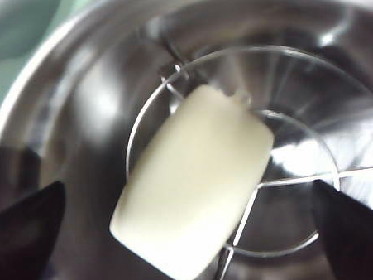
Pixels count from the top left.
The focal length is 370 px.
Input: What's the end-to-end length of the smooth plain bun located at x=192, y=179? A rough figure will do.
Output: 60 millimetres.
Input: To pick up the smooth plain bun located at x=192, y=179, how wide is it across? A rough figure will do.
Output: 36 millimetres.
